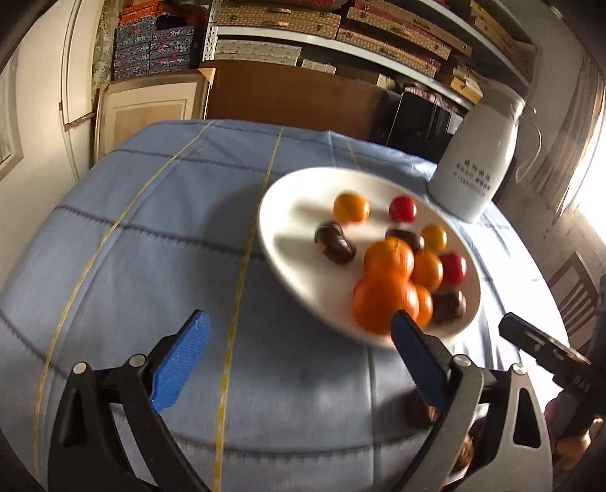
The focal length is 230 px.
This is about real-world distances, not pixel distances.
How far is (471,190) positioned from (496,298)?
21.1 centimetres

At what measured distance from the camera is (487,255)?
1.045ft

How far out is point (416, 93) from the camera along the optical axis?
894 millimetres

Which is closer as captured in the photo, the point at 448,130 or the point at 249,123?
the point at 249,123

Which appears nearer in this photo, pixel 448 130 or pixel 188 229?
pixel 188 229

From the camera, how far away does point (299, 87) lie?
0.869m

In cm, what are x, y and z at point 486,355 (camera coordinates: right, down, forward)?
(20.9, 12.0, 17.7)

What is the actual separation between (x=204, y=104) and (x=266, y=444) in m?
1.119

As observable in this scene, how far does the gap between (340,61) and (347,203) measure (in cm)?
107.8

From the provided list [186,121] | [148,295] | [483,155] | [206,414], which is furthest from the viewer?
[186,121]

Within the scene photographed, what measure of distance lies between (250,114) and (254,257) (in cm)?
96.9

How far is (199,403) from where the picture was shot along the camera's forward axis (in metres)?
0.117

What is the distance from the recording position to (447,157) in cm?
36.8

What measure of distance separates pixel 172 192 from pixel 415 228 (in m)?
0.324

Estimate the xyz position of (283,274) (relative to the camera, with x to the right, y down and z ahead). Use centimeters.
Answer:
(-1.1, 1.7, 15.7)

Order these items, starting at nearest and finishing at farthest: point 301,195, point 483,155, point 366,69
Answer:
point 301,195
point 483,155
point 366,69

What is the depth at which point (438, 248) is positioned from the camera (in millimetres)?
242

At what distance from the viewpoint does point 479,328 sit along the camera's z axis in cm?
20.3

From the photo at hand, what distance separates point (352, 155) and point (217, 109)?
0.793 metres

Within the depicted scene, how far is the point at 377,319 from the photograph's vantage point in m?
0.133

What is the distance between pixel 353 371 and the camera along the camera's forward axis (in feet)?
0.509

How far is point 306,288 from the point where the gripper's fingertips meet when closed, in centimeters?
5.4

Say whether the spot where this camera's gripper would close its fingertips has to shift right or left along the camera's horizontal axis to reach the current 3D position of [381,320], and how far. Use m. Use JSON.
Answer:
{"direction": "right", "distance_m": 0.050}

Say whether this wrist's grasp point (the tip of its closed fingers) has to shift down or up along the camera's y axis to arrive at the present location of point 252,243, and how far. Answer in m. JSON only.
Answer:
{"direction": "up", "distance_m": 0.040}

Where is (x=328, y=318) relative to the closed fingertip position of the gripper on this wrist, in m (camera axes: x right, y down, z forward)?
(0.018, 0.009, 0.012)

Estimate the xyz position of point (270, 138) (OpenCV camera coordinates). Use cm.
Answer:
(-5.7, -22.1, 42.5)

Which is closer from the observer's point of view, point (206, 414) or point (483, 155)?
point (206, 414)
